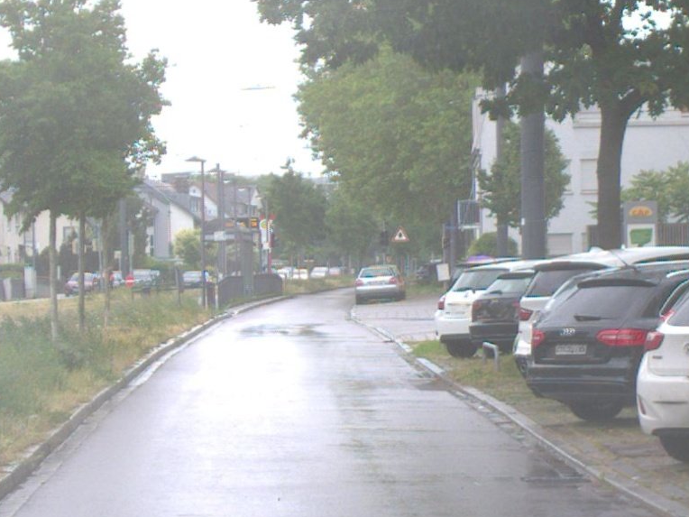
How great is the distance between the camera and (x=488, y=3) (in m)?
41.3

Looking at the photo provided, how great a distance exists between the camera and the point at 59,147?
41983 millimetres

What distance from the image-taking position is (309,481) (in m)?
22.1

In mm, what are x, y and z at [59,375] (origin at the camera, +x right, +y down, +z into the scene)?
(-2977, 1213, 32119)

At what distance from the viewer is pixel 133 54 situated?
4210 centimetres

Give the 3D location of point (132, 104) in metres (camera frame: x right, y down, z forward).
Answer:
(-2.96, -2.14, 43.10)

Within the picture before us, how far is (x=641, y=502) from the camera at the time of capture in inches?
803

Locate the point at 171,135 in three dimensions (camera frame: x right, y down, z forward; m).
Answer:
(-2.73, -1.93, 48.83)

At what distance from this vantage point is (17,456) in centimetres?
2218

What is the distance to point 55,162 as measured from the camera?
42.5 meters

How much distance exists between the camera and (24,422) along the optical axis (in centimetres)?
2421

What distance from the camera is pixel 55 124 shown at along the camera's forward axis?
139 feet
